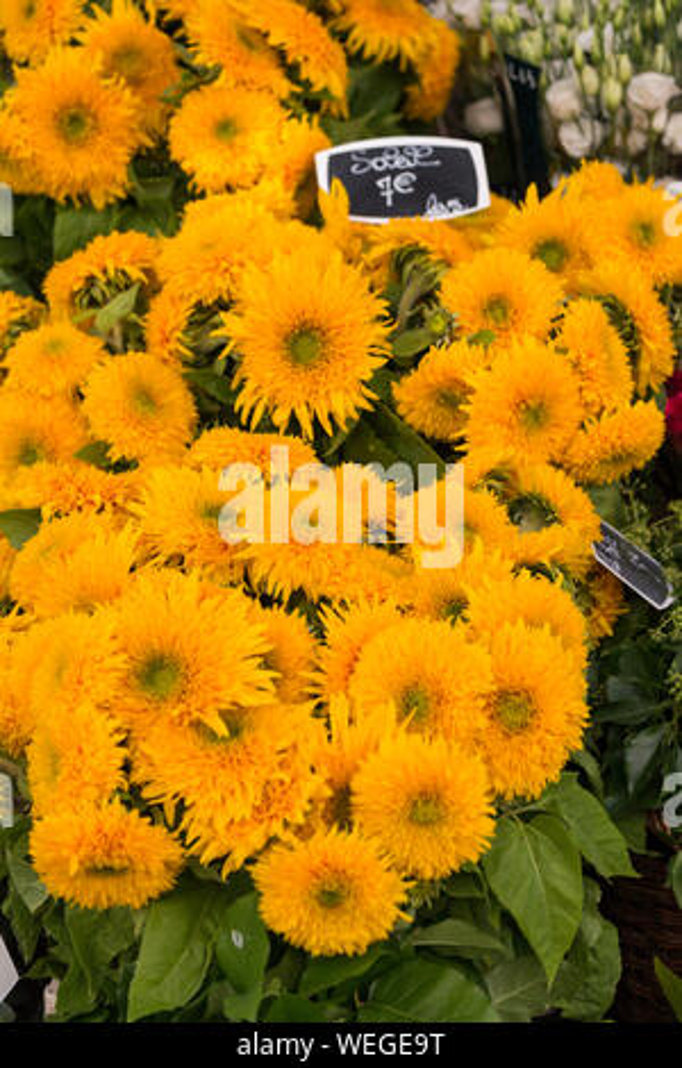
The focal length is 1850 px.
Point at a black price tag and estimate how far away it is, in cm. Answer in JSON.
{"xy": [408, 178], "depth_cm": 130.2}
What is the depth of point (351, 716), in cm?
97.3
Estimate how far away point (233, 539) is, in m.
1.018
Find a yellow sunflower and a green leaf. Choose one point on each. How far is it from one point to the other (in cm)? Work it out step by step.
Yellow sunflower: at (305, 341), depth ≈ 107.8 cm
Green leaf: at (537, 885), depth ≈ 96.3 cm
Gap across the image ≈ 31.9 cm
Depth gap = 107.8 − 96.3 = 11.5 cm
Distance = √(gap across the image² + depth gap²) = √(31.9² + 11.5²) = 33.9 cm
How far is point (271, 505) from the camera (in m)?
1.019
